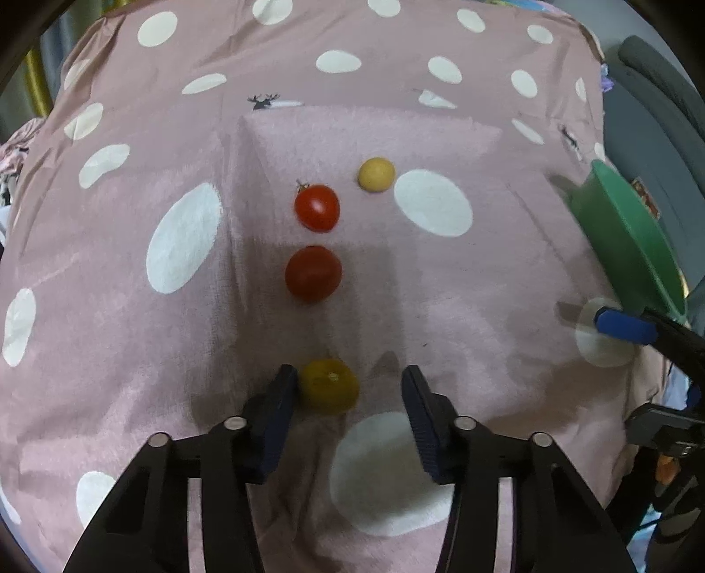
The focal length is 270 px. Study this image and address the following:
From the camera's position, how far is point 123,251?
139mm

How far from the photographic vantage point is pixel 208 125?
20.6 cm

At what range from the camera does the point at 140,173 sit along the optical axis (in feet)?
0.54

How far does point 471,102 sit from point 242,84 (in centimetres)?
34.6

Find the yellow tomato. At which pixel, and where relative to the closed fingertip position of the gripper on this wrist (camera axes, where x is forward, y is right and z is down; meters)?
(328, 385), offset (-0.019, -0.009, 0.001)

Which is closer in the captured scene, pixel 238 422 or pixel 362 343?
pixel 238 422

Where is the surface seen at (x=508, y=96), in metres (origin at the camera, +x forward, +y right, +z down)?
(0.352, 0.314, -0.404)

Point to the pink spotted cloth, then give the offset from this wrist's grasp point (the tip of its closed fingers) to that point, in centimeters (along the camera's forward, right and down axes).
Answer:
(440, 308), offset (2.9, 5.6, -3.0)

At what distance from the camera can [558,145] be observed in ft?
1.13

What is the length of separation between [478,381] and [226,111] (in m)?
0.34

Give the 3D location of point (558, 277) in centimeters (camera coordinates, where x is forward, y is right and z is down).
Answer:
(17.5, 17.1, -1.9)

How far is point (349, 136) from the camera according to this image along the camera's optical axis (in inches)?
7.79

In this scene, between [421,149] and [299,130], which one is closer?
[299,130]

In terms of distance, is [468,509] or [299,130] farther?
[299,130]

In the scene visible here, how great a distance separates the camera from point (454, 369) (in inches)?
5.69

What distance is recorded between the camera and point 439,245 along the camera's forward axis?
181 millimetres

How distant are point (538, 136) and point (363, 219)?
0.42m

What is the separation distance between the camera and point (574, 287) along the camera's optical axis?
0.17m

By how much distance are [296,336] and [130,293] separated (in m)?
0.11

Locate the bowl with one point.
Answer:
(625, 247)
